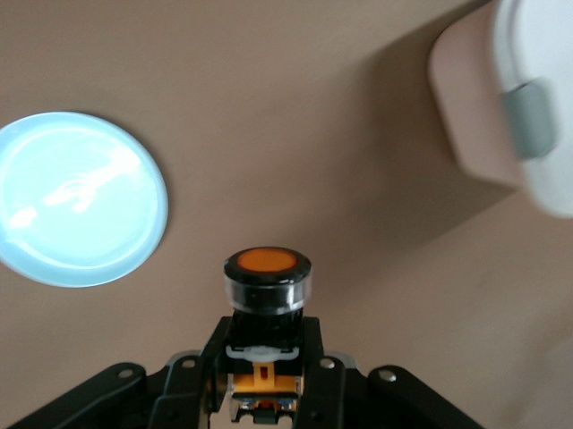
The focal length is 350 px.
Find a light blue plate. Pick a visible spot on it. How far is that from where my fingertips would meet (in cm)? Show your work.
Where the fingertips would meet: at (267, 349), depth: about 16.4 cm
Light blue plate: at (84, 196), depth: about 37.1 cm
Ahead = object depth - fingertip depth = 37.1 - 16.4 = 20.7 cm
Right of the fingertips: about -21.0 cm
Down from the fingertips: about -8.6 cm
Total distance = sqrt(ahead^2 + right^2 + down^2) = sqrt(20.7^2 + (-21.0)^2 + (-8.6)^2) = 30.7 cm
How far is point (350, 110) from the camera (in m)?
0.416
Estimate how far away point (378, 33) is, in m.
0.403
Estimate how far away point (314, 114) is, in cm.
40.9
